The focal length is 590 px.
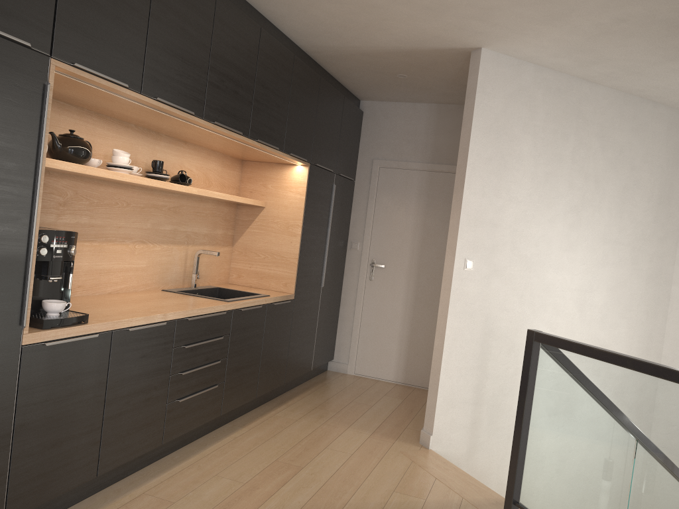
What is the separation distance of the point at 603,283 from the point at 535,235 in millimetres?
821

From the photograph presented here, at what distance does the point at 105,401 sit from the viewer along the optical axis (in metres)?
2.72

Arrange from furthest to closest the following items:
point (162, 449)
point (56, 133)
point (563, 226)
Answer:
point (563, 226) > point (162, 449) > point (56, 133)

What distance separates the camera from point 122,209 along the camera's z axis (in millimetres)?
3542

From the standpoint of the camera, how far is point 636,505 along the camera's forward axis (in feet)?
7.92

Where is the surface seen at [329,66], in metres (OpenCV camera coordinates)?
(-0.08, -1.52, 4.74)

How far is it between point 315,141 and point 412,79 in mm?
952

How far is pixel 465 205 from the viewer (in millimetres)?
3917

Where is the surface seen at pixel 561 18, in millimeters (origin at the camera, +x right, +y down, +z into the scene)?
(1225, -1305, 3246)

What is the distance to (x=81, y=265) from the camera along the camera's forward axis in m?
3.28

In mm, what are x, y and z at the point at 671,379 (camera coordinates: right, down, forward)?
(1303, 491, 2310)

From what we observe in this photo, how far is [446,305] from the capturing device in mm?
3952

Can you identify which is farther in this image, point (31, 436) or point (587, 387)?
point (587, 387)

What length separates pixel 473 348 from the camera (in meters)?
4.05

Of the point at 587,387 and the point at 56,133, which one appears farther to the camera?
the point at 56,133

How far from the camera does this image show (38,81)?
2.15m

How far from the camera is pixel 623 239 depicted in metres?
4.61

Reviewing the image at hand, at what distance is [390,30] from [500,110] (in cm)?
92

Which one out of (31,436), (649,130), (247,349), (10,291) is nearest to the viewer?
(10,291)

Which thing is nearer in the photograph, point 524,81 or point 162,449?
point 162,449

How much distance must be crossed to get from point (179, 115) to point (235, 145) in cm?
94

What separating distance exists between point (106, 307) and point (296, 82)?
214 cm

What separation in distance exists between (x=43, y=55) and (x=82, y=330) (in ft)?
3.67
